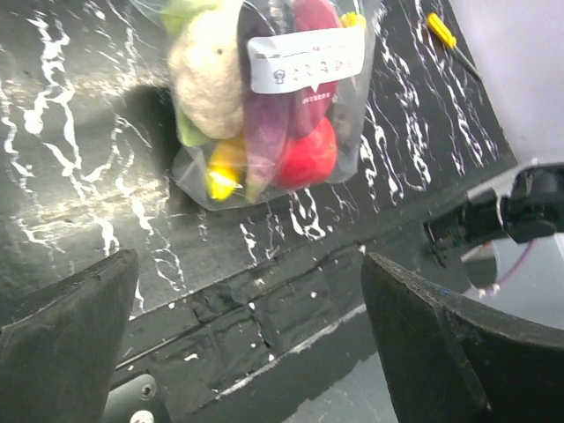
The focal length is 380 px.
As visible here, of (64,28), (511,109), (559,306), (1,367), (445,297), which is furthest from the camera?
(511,109)

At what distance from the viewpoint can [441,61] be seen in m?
0.68

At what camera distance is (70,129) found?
318 millimetres

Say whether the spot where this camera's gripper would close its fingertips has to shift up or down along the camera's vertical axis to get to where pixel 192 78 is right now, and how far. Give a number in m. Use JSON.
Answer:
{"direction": "up", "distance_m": 0.119}

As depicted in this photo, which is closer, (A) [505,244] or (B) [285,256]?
(B) [285,256]

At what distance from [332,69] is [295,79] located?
3.8cm

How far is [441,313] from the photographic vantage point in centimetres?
9.1

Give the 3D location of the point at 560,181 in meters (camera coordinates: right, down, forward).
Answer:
(0.333, -0.036, 0.478)

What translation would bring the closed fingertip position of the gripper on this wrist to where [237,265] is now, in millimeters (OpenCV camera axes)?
(-31, 35, 231)

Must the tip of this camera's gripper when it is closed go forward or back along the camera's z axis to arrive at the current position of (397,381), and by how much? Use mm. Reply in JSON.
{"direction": "back", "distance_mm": 33}

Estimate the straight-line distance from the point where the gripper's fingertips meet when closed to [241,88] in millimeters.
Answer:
174

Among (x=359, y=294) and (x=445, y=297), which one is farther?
(x=359, y=294)

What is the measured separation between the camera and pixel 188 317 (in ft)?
1.12

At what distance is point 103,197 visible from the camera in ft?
1.05

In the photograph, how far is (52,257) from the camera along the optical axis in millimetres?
289

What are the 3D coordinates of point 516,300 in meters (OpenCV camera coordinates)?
(0.378, 0.143, 0.637)

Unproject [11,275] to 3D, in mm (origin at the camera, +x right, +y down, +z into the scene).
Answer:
(-205, 48, 271)

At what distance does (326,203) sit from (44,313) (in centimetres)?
39.6

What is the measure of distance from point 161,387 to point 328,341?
182 millimetres

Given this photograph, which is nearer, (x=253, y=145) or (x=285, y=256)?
(x=253, y=145)

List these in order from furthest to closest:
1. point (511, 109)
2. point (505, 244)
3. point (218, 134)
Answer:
point (511, 109) > point (505, 244) > point (218, 134)

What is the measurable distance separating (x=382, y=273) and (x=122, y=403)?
26.6 centimetres

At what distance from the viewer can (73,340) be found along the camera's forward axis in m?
0.09

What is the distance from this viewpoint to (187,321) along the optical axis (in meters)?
0.34

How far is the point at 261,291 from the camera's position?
1.280ft

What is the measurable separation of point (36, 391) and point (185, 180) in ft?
0.96

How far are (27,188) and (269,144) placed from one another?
0.20 m
